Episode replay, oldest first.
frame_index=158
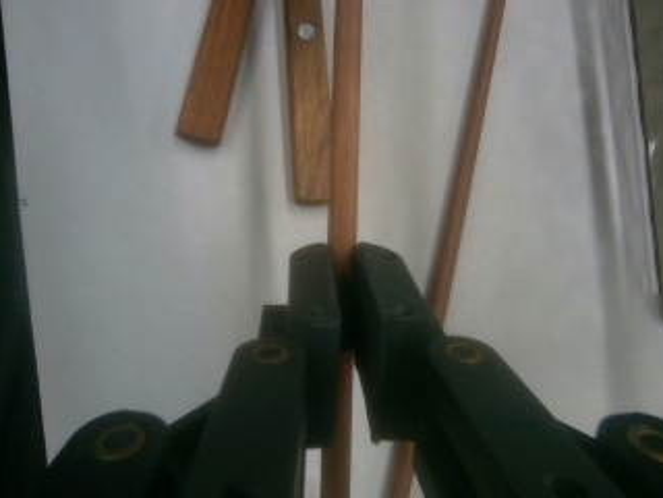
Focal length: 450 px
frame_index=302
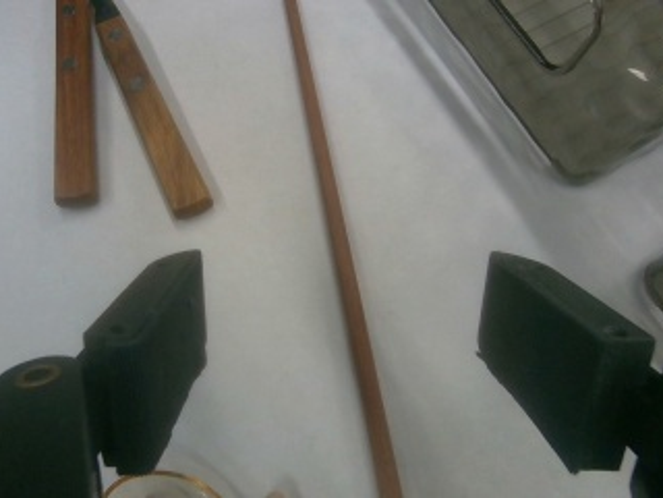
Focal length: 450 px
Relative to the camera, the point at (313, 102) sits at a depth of 192 mm.
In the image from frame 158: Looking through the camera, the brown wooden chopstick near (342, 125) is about 89 mm away.
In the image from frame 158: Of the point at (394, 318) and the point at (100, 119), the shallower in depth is the point at (394, 318).
